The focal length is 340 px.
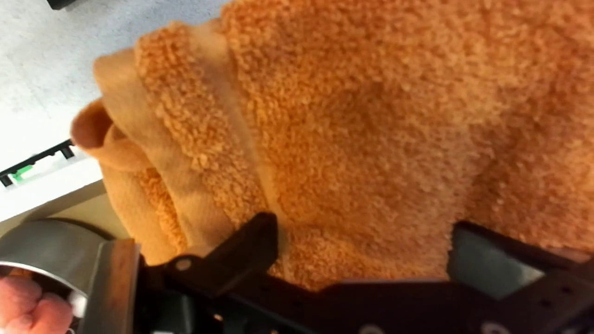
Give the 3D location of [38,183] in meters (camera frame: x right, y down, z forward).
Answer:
(-0.149, 0.010, 0.197)

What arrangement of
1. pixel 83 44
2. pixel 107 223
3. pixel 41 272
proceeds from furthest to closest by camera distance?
pixel 83 44 → pixel 107 223 → pixel 41 272

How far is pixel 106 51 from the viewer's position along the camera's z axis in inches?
28.10

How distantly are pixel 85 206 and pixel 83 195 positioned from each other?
0.034 ft

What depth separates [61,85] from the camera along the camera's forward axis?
0.751 m

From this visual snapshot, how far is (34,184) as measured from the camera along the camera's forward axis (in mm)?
196

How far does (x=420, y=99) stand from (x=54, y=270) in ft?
0.841

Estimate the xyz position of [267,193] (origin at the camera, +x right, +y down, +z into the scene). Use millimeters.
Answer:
(-11, 10, 131)

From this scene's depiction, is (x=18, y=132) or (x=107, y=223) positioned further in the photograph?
(x=18, y=132)

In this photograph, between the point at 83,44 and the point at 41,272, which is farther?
the point at 83,44

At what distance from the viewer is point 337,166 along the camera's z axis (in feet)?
0.403

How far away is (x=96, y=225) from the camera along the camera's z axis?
0.276 metres

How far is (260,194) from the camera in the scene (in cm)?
13.0

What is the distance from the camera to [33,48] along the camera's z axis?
0.719 m

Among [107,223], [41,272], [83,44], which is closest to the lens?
[41,272]

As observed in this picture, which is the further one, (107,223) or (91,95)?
(91,95)

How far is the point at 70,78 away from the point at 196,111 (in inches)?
31.44

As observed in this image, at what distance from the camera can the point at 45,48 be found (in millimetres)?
718

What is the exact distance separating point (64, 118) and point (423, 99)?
2.928 ft

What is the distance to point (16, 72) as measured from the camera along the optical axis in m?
0.745

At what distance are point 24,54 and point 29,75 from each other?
0.148 ft

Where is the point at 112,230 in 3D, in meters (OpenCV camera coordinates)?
(-0.149, 0.051, 0.277)
